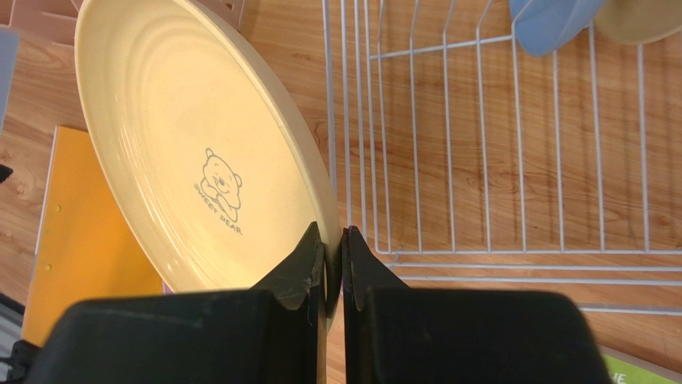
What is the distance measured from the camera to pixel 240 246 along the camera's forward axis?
20.0 cm

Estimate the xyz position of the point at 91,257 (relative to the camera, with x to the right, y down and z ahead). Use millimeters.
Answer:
(-340, 93, 473)

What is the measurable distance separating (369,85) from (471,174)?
13.9 cm

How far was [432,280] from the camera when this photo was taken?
34.5 centimetres

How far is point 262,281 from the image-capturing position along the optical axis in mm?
83

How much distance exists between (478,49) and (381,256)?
227 millimetres

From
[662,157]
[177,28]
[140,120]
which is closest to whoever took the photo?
[177,28]

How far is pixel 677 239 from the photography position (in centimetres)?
28.7

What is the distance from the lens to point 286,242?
0.172m

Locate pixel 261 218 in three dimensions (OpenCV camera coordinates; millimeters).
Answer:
(-39, 14, 177)

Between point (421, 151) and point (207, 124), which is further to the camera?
point (421, 151)

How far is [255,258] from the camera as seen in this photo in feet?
0.642

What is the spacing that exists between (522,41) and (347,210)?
8.86 inches

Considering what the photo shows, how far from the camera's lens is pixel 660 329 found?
29.0 centimetres

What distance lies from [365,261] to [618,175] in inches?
12.39

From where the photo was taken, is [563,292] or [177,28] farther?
[563,292]

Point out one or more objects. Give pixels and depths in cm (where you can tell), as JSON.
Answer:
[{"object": "blue plate", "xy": [549, 22]}, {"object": "cream-tan plate", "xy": [640, 17]}, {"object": "pale yellow plate", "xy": [184, 152], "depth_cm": 19.5}, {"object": "white wire dish rack", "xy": [480, 160]}]

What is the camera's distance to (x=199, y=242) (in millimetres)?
222
